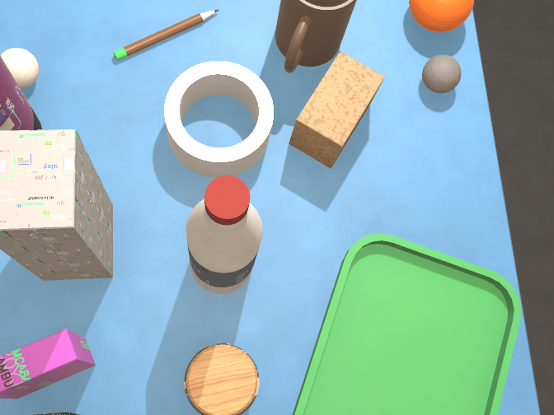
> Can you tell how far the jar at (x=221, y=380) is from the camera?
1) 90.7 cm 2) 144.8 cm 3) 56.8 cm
3)
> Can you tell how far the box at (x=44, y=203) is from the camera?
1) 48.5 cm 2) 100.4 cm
1)
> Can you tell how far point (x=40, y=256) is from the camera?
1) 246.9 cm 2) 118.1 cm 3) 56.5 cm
3)
